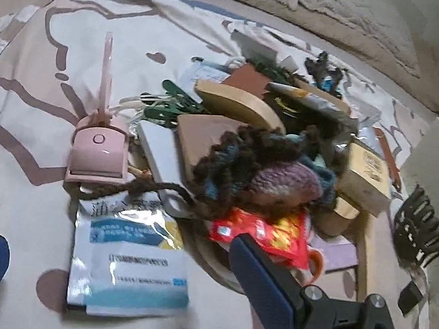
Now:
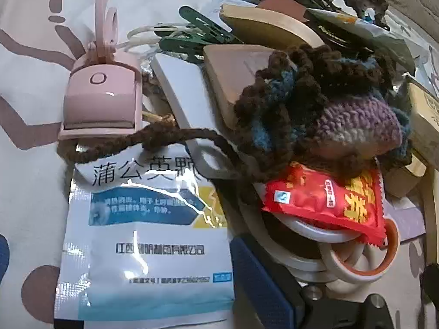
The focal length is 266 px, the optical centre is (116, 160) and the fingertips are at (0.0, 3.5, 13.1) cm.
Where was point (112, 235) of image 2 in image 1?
[106, 249]
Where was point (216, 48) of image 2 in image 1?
[187, 117]
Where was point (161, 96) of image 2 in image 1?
[142, 154]
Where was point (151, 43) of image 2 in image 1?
[137, 108]
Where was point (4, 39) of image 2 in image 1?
[19, 90]
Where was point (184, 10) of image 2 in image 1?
[165, 83]
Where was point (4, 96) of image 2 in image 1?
[21, 141]
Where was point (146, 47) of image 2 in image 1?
[133, 111]
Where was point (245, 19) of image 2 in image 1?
[213, 94]
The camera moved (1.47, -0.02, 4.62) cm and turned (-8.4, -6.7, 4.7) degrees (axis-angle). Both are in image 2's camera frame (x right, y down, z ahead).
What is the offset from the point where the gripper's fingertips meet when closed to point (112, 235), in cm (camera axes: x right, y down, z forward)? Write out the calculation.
In image 1: (106, 249)
Lens distortion: small
With the camera's turn undone = (106, 249) rotated by (8.4, 6.7, -4.7) degrees = (143, 207)
Disparity in x = 143 - 112 = 31 px
Pixels from centre = 143 - 116 = 27 px
Depth = (focal length * move right - pixels from centre * move ahead) / disparity = (266 * 1.47 - 27 * 4.62) / 31 = (391.02 - 124.74) / 31 = 266.28 / 31 = 8.6 cm
Right of the camera = (x - centre x) * depth / focal length = (112 - 116) * 8.6 / 266 = -0.1 cm
Down from the camera = (y - centre y) * depth / focal length = (235 - 160) * 8.6 / 266 = 2.4 cm
From the fingertips = (right, down, depth) - fingertips = (-0.1, 2.4, 8.6) - (0.0, 3.5, 13.1) = (-0.1, -1.1, -4.5) cm
Would closing now pinch that exact spot? no
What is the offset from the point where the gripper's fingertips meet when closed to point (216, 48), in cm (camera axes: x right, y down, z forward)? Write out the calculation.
In image 1: (187, 117)
Lens distortion: too large to triangulate
Estimated depth: about 14.4 cm
Right of the camera: about 6.1 cm
Down from the camera: about -6.9 cm
From the fingertips = (right, down, depth) - fingertips = (6.1, -6.9, 14.4) - (0.0, 3.5, 13.1) = (6.1, -10.4, 1.3) cm
Would closing now pinch that exact spot? no
